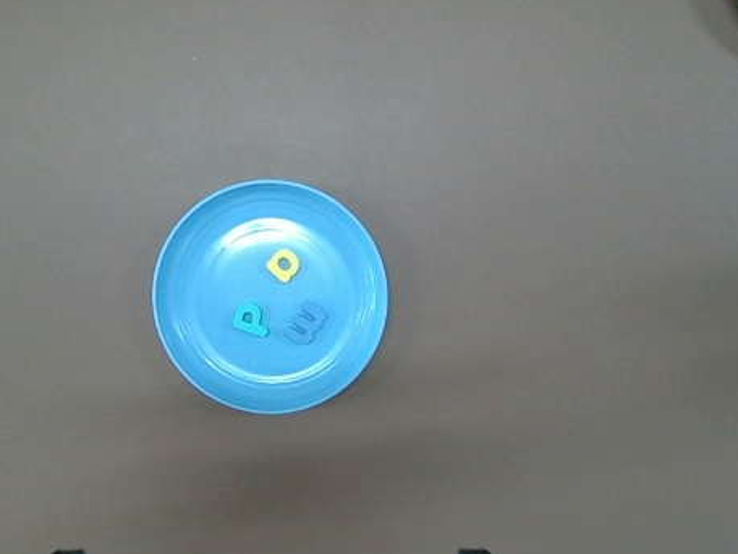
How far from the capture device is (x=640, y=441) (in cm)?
58.8

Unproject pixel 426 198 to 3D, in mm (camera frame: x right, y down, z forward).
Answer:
(49, -67, 556)

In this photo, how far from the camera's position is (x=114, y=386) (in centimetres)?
53.6

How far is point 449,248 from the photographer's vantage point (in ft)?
1.839

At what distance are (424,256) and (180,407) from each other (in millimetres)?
255

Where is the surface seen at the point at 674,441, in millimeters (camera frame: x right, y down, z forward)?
(280, 152, 591)

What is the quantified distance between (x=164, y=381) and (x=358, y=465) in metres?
0.191

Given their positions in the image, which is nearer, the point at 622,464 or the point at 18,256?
the point at 18,256

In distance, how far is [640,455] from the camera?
588mm

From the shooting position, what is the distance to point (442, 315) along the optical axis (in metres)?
0.563

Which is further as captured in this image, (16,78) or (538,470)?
(538,470)

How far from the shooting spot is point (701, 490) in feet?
1.956

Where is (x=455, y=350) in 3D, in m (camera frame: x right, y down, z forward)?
(0.076, 0.066, 0.566)

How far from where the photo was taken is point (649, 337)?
1.914 ft

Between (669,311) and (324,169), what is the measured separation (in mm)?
333

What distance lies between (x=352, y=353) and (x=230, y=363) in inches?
4.18

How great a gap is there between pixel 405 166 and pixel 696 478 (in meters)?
0.396

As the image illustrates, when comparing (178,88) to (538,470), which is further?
(538,470)

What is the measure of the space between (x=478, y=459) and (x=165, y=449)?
0.285 meters

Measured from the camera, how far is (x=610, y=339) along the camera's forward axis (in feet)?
1.901

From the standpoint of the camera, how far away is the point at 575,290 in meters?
0.574
